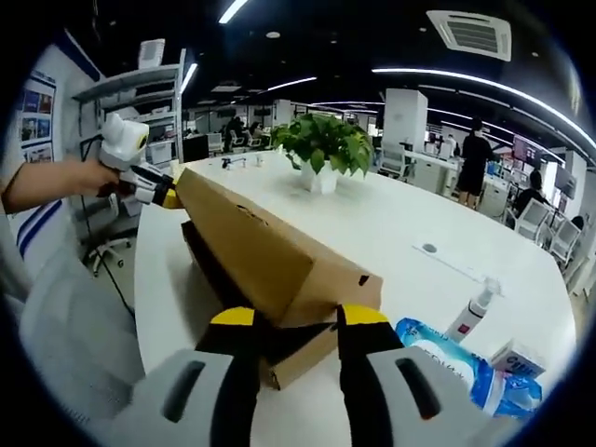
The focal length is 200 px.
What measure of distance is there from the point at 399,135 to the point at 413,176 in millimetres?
2554

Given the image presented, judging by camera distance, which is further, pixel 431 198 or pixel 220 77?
pixel 220 77

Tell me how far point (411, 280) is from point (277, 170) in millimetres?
881

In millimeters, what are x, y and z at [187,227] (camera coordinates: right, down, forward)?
(-192, 13, 300)

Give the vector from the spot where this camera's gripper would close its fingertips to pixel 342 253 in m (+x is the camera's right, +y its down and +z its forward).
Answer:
(0.078, 0.014, 0.266)

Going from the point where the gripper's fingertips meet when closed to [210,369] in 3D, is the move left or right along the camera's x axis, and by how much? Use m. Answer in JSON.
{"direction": "left", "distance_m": 0.042}

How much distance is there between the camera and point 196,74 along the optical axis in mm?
3431

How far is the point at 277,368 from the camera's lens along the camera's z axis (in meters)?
0.118

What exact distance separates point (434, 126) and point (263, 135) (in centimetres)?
560.1

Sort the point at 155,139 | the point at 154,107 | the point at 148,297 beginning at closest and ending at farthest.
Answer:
1. the point at 148,297
2. the point at 154,107
3. the point at 155,139

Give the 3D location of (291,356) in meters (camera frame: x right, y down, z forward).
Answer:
(-0.005, 0.106, 0.126)

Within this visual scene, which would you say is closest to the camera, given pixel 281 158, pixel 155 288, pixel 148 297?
pixel 148 297

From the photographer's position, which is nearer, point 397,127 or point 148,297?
point 148,297

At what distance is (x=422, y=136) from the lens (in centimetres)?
440.0

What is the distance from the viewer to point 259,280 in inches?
3.75

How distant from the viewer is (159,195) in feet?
0.779

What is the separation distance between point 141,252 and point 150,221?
184 mm

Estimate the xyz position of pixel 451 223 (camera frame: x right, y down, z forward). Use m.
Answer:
(0.532, 0.010, 0.536)

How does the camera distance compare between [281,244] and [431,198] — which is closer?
[281,244]

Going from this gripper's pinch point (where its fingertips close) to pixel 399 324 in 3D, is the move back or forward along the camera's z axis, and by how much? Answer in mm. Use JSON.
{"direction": "forward", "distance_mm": 73}

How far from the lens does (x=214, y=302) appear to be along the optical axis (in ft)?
0.873

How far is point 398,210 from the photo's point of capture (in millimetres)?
608

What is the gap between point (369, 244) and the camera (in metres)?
0.427

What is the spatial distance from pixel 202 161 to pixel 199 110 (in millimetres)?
5426

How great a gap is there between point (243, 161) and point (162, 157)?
1.447m

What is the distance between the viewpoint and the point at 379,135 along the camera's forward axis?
4.951 metres

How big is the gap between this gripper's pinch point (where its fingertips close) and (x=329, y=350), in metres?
0.115
